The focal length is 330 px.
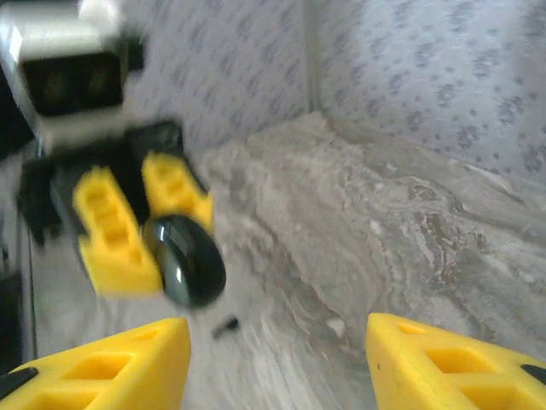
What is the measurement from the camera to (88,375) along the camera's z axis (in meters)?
0.071

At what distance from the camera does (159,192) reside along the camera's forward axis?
0.612ft

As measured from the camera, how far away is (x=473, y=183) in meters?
0.549

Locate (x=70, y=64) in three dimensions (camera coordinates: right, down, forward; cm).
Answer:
(-9.4, -6.5, 15.2)

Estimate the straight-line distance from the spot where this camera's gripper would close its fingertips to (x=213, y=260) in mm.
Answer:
64

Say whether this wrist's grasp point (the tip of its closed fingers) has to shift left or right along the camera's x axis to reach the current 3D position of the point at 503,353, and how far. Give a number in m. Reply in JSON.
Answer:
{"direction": "right", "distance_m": 0.046}

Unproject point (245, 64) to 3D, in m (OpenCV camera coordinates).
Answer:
(-0.070, -0.331, 0.785)

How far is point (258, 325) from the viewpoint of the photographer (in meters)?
0.382

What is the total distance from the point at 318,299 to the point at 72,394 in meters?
0.362

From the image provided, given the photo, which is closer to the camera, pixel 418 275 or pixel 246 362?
pixel 246 362

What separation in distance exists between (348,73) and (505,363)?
2.519ft

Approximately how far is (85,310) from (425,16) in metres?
0.678

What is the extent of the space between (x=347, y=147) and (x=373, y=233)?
27.7cm

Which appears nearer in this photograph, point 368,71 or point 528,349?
point 528,349

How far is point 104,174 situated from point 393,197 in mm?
458

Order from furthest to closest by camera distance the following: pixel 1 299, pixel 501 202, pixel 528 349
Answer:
pixel 501 202, pixel 1 299, pixel 528 349

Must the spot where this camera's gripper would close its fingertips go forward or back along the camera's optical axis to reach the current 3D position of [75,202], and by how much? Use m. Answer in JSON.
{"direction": "forward", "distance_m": 0.073}

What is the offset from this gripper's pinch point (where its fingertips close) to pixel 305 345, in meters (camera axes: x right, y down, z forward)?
(0.032, 0.114, 0.260)

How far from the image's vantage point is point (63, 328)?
1.344 ft

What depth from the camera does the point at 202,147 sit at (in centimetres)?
81.8

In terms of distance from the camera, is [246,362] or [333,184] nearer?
[246,362]

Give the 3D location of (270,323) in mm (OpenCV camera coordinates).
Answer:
(-5, 136, 382)

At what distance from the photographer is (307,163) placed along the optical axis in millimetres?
671

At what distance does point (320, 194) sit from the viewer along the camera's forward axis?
0.578 metres

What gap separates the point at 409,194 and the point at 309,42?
1.611 ft

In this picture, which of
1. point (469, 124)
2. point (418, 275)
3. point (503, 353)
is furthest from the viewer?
point (469, 124)

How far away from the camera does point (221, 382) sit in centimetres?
33.2
